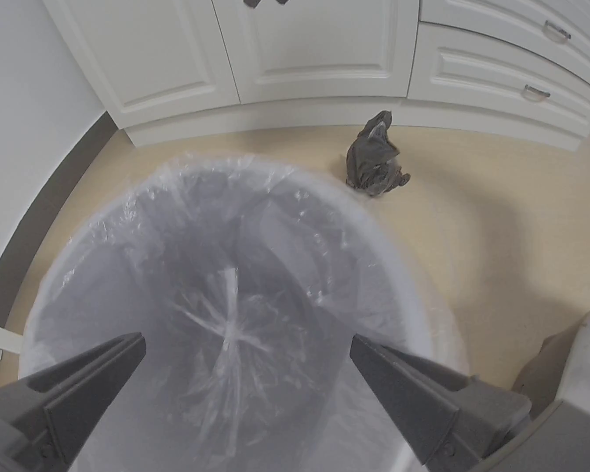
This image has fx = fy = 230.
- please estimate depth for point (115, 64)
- I'd say 35.1 cm.
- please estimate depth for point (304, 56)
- I'd say 40.4 cm.
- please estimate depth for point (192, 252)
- I'd say 17.8 cm.
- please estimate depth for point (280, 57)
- I'd say 40.2 cm.
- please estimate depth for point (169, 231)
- I'd say 15.9 cm.
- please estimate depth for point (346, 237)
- I'd say 12.8 cm.
